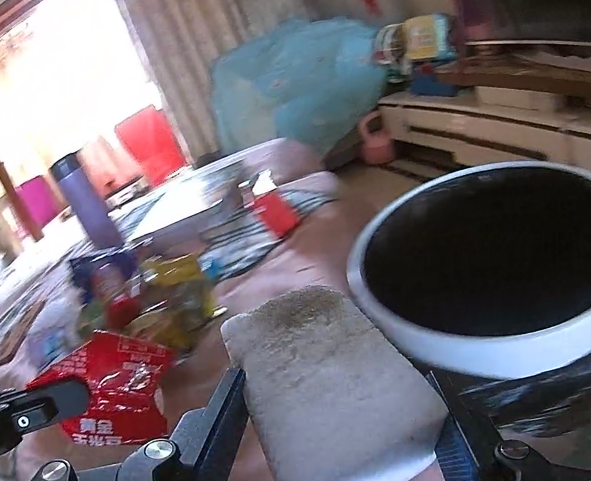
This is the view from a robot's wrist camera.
is the camera less than 100 centimeters away from point column 289, row 6 no
For point column 303, row 22 and point column 391, row 135, which is farther from the camera? point column 303, row 22
What is the distance between the camera and point column 339, row 82? 161 centimeters
Depth to point column 277, row 370, please. 12 centimeters
distance from camera to point column 172, row 64? 216 centimeters
distance camera point column 173, row 152 347 centimeters
